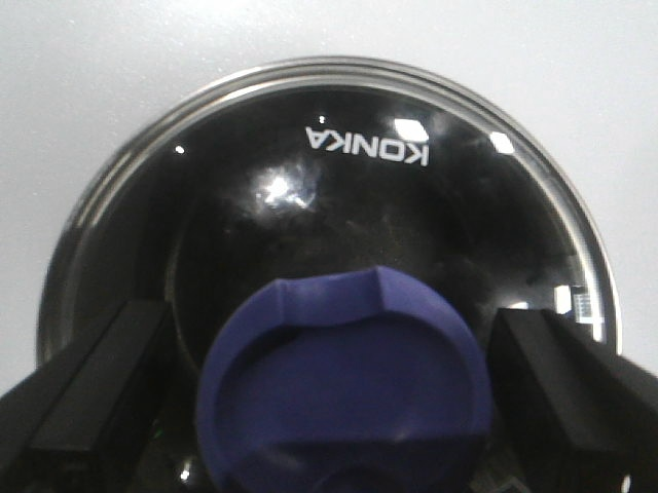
Operator: What distance separates the spot at pixel 349,64 from the camera?
Robot: approximately 15.5 cm
Operator: Check: the spot at pixel 49,230 nearer than 40 cm to camera? Return a boolean.
Robot: true
Operator: What margin of depth does the spot at pixel 528,296 have over the spot at pixel 425,355?
Robot: approximately 4.9 cm
Operator: How far is it from the spot at pixel 528,296 over to the spot at pixel 488,187?
Robot: approximately 3.5 cm
Operator: distance from camera to the spot at pixel 560,240?
Robot: approximately 15.0 cm
Operator: How far is the spot at pixel 227,169 from the spot at pixel 49,230?
Robot: approximately 13.1 cm
Operator: What is the depth value of the spot at pixel 488,187?
Robot: approximately 15.2 cm
